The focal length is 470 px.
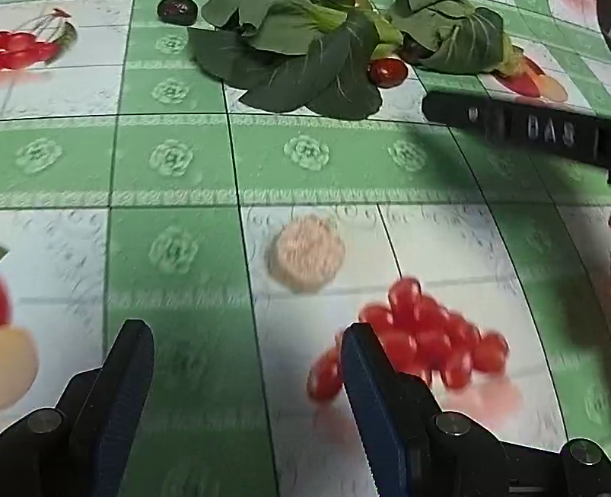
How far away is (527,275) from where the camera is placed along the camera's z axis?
227 mm

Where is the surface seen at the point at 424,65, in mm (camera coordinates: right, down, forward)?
(87, -126, 306)

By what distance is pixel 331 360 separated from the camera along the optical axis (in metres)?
0.180

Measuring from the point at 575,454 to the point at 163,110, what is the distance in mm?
232

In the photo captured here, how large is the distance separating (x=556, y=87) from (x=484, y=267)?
0.787 feet

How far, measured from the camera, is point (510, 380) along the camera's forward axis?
192 millimetres

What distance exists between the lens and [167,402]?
6.16 inches

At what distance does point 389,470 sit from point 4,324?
0.500 ft

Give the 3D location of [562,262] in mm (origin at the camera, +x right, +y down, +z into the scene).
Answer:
(147, 10, 238)

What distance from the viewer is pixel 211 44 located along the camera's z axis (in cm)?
24.8

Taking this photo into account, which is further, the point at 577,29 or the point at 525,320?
the point at 577,29

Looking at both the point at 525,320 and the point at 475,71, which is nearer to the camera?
the point at 525,320

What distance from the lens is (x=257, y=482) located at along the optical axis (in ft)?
0.488

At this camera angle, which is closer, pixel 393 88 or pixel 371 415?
pixel 371 415

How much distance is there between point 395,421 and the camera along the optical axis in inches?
3.34

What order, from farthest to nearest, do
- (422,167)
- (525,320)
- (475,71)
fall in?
(475,71) > (422,167) > (525,320)

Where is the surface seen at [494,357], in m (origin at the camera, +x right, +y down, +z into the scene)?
(0.086, 0.049, 0.196)

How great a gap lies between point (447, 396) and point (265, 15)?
0.212 meters

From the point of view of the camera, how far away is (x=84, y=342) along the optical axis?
0.160 meters

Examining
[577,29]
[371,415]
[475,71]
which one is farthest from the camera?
[577,29]

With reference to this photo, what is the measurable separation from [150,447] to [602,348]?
0.736ft

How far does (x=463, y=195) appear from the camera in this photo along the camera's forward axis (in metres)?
0.246

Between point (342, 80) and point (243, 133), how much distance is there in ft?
0.242
